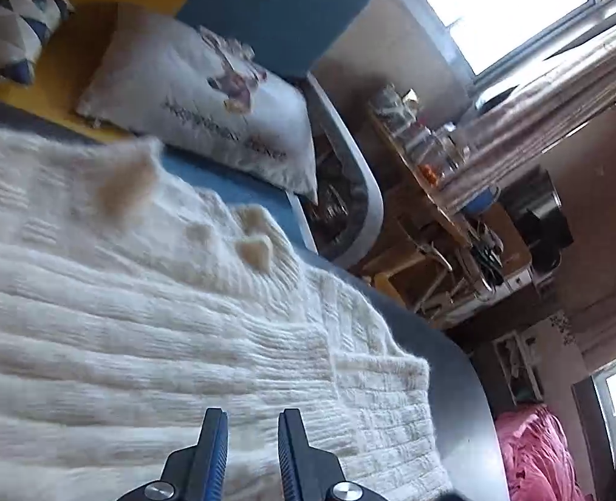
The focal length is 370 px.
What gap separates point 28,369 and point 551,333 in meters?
2.98

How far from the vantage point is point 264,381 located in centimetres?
20.7

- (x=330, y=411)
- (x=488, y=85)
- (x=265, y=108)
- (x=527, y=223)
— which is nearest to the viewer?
(x=330, y=411)

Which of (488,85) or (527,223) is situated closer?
(488,85)

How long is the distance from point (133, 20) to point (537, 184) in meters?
2.31

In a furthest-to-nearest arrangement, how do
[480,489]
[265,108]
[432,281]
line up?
[432,281] → [265,108] → [480,489]

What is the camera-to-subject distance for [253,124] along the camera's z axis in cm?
72.3

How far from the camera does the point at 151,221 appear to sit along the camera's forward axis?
0.22 m

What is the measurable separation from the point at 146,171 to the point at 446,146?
4.494ft

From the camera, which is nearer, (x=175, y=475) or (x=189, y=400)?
(x=175, y=475)

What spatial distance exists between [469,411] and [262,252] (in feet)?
1.54

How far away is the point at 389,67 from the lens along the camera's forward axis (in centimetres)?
130.1

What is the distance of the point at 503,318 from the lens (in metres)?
2.46

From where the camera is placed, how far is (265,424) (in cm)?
18.8

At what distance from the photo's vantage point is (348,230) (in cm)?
73.5

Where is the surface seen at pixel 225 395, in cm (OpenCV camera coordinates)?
(-4.3, 7.6, 18.2)

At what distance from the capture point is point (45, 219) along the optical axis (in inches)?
6.32

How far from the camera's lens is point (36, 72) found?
1.560ft

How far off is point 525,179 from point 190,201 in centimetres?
236.8

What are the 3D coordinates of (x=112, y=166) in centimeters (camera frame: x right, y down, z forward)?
(-11.6, -5.6, 20.3)

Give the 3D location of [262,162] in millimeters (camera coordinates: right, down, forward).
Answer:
(-90, -187, 766)

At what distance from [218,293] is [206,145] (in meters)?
0.52

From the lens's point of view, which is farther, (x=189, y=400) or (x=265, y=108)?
(x=265, y=108)
